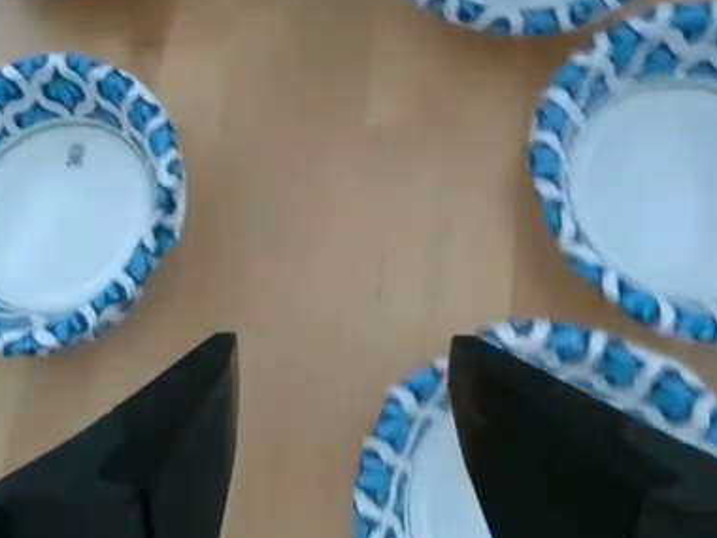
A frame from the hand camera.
The separation between the fingertips and the bowl near (38, 195) measures 0.328 meters.
